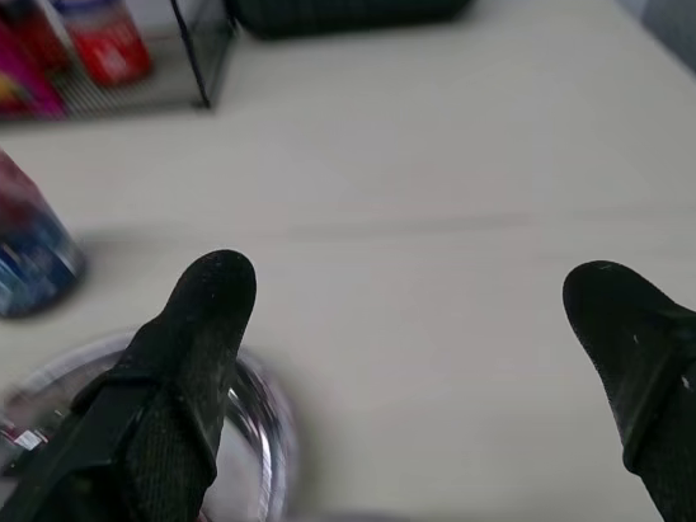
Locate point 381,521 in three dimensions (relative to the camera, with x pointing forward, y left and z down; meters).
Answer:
(0.186, -0.013, 0.098)

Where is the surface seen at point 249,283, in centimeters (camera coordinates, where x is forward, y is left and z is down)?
(10.2, 2.0, 0.5)

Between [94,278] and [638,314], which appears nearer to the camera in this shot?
[638,314]

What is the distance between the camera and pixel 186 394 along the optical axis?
0.07 meters

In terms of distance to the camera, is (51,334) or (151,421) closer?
(151,421)

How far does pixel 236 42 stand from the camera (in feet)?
1.78

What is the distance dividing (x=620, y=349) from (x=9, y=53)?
499 millimetres

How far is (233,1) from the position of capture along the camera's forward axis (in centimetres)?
48.4

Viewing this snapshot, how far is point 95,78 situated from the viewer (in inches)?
18.19

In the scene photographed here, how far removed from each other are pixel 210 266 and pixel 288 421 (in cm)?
11.5

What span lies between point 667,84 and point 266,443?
450 mm

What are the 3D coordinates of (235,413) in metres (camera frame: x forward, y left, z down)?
(0.213, 0.048, 0.065)

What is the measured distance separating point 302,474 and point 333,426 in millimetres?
24

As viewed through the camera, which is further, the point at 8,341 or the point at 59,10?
the point at 59,10

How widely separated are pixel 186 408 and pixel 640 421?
0.223ft

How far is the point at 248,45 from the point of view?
0.54 meters

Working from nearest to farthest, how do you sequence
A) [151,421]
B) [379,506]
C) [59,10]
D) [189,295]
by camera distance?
[151,421] < [189,295] < [379,506] < [59,10]

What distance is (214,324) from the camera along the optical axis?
3.25 inches

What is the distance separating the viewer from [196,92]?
46.7 centimetres

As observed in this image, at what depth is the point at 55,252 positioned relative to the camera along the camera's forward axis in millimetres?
266

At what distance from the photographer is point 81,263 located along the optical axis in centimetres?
30.5

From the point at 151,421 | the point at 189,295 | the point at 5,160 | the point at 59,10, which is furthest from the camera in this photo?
the point at 59,10
